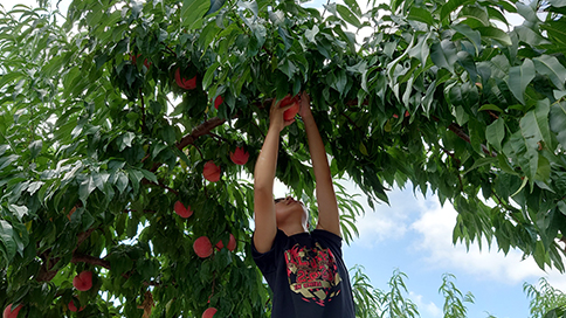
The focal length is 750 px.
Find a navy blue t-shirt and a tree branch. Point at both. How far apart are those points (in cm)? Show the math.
Navy blue t-shirt: pixel (310, 313), depth ≈ 200.4 cm
Tree branch: pixel (200, 131), depth ≈ 249.3 cm
Offset across the image ≈ 63.5 cm
Depth offset = 249.3 - 200.4 = 48.9 cm
Straight-line distance = √(offset across the image² + depth offset²) = √(63.5² + 48.9²) = 80.1 cm
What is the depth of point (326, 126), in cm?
226.1
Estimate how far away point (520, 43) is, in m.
1.594
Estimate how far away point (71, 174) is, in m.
2.005
